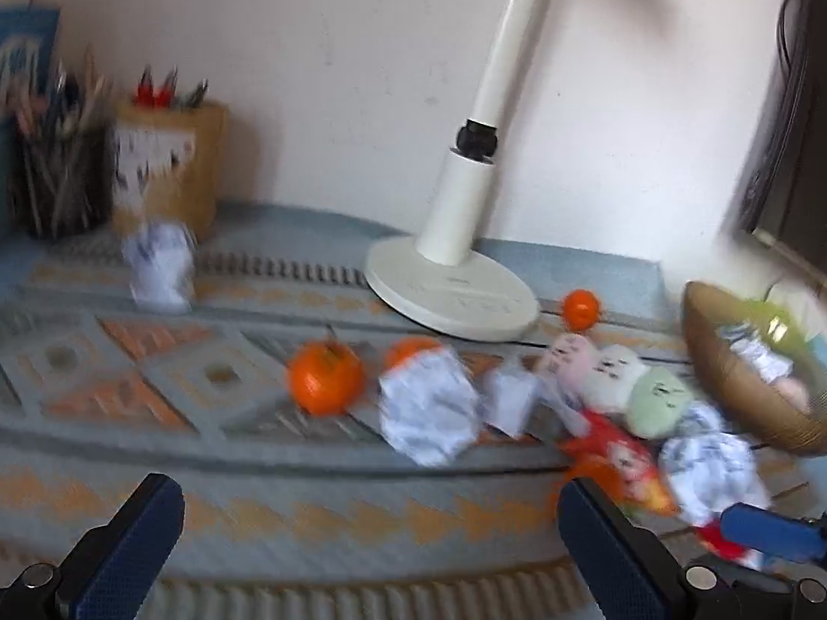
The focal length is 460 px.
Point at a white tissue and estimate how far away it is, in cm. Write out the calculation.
Pixel: (428, 395)
Opposite edges: (404, 362), (451, 458)
Size in pixels = sqrt((451 - 404)^2 + (458 - 362)^2) = 107 px
True size: about 5.3 cm
Distance = focal length * true size / size in pixels = 460 * 5.3 / 107 = 22.8 cm
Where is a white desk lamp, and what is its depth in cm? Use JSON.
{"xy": [431, 276], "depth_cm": 38.2}
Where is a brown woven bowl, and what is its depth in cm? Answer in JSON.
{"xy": [728, 378], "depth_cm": 30.7}
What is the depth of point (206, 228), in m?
0.376
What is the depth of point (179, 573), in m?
0.155
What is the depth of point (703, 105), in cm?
40.0
